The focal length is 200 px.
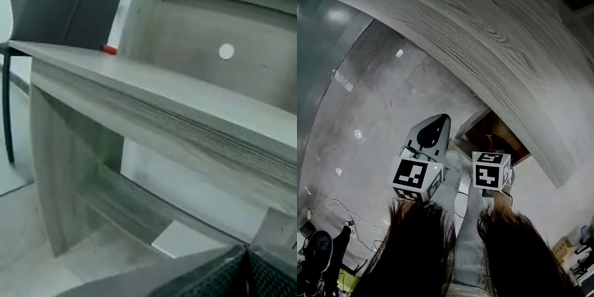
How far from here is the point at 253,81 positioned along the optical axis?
0.501 m

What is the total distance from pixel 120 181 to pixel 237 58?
0.569 m

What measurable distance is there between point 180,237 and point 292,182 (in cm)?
45.3

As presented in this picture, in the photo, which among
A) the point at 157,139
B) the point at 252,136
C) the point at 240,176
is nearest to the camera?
the point at 252,136

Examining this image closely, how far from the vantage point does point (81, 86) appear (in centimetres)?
33.7

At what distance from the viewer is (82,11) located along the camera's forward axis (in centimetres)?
61.8

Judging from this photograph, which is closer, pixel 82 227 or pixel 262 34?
pixel 262 34

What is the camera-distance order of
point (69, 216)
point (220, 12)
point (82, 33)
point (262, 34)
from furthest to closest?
point (69, 216) > point (82, 33) > point (220, 12) > point (262, 34)

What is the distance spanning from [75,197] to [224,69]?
2.148 ft

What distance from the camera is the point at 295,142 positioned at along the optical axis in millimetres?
134

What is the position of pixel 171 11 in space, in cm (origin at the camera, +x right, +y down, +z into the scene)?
(4.1, -47.8, 62.8)

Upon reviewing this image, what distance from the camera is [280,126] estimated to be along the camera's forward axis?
19.0cm

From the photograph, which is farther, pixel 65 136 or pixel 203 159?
pixel 65 136

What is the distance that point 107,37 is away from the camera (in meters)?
0.745

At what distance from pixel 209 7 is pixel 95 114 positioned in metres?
0.514

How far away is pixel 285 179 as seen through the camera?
165 mm

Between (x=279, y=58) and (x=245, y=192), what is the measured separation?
1.519ft

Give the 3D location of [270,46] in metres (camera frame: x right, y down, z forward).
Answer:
(0.318, -0.304, 0.446)

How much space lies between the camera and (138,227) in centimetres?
61.5

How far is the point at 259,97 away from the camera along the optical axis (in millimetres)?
496

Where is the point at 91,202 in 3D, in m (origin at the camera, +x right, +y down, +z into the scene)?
(-0.198, 0.179, 0.709)

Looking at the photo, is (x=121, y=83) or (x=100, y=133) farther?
(x=100, y=133)
